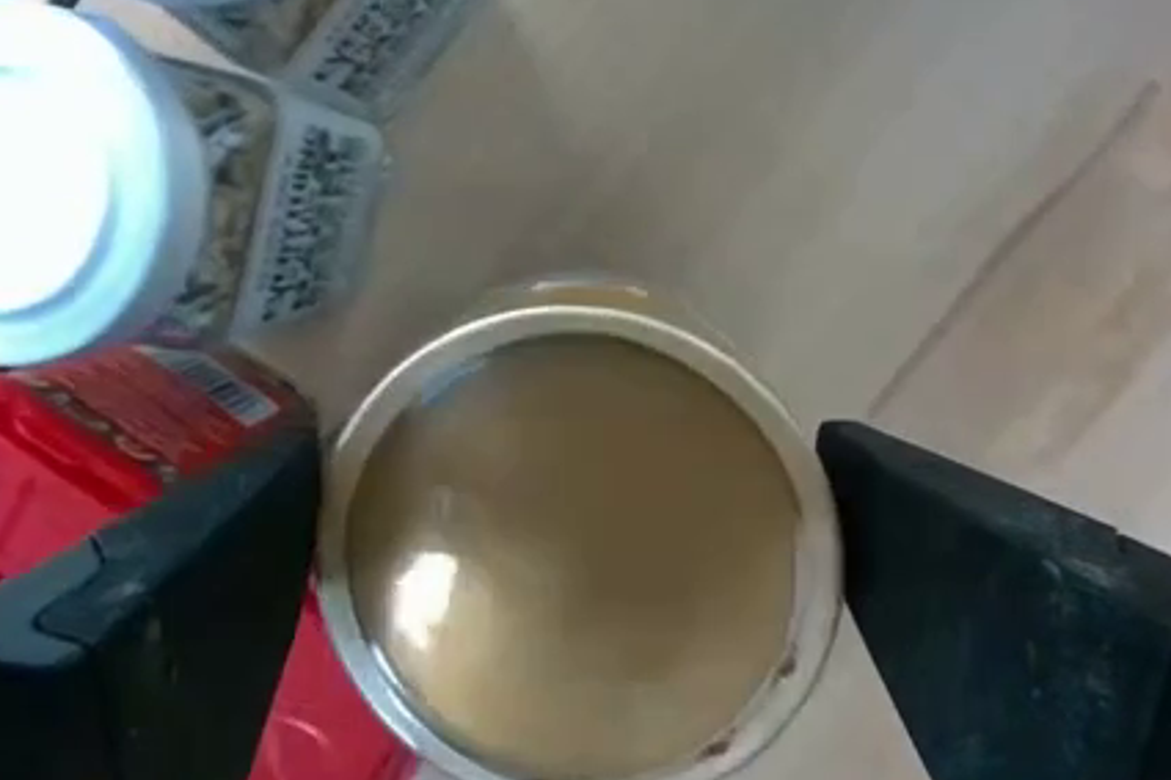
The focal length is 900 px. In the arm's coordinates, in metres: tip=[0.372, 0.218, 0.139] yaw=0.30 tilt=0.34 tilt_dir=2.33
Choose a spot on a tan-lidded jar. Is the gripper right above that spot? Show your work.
Tan-lidded jar: pixel (571, 533)
Going straight down, the gripper lands at: (559, 460)
Gap right in the image ≈ 0.003 m
Gap up in the image ≈ -0.004 m
Image right, in the arm's axes = (cos(yaw), sin(yaw)) = (cos(0.30), sin(0.30)) = (0.955, 0.296)
Image up, in the arm's axes = (-sin(yaw), cos(yaw)) = (-0.296, 0.955)
Move = gap right · image right + gap up · image up = 0.003 · (0.955, 0.296) + (-0.004) · (-0.296, 0.955) = (0.004, -0.003) m
Target = tip + move = (0.372, 0.218) + (0.004, -0.003) = (0.376, 0.215) m
Distance to move = √(0.004² + (-0.003)²) = 0.005 m
Lined up (within 0.02 m)? 0.005 < 0.02, so yes
